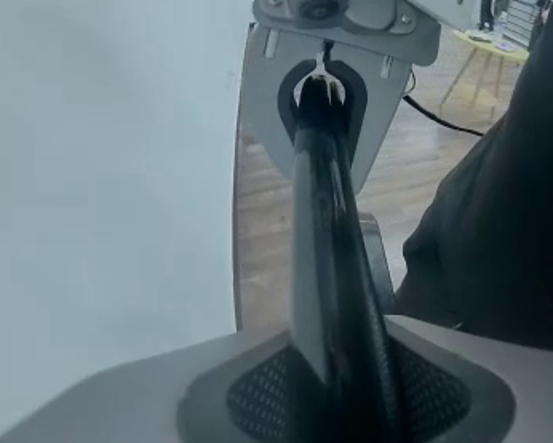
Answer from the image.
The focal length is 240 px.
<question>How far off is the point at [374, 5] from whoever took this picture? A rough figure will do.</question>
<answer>0.1 m</answer>
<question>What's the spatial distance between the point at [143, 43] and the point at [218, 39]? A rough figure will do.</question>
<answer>1.2 m</answer>
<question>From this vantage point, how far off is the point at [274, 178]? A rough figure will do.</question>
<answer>1.5 m</answer>
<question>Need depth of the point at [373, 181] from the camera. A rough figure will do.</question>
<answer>1.3 m</answer>
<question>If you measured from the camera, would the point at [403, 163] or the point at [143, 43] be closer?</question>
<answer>The point at [143, 43]</answer>
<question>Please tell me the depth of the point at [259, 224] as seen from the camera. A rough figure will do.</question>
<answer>1.3 m</answer>
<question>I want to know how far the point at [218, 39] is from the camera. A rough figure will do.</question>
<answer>1.5 m</answer>
